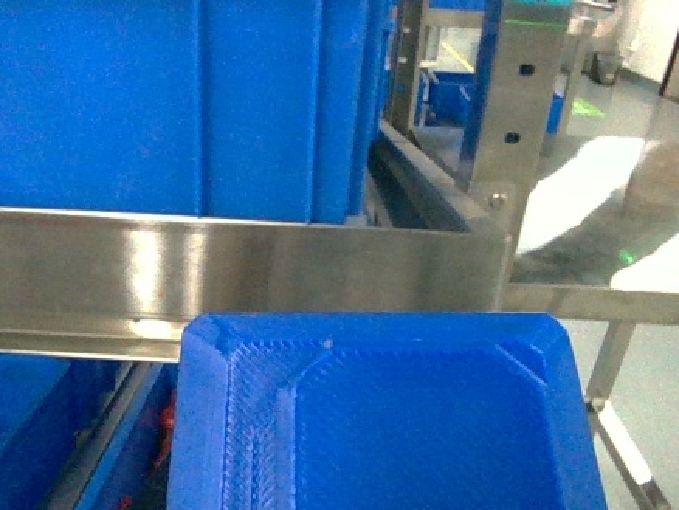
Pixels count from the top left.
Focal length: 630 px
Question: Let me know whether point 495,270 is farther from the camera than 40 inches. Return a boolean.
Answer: False

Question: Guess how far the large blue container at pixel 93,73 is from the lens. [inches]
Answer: ~14 inches.

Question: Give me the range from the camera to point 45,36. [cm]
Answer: ~34 centimeters.

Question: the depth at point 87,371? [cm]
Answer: ~104 centimeters.

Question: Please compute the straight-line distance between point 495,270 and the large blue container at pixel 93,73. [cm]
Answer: ~26 centimeters.

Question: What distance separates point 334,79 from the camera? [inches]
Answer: ~14 inches.

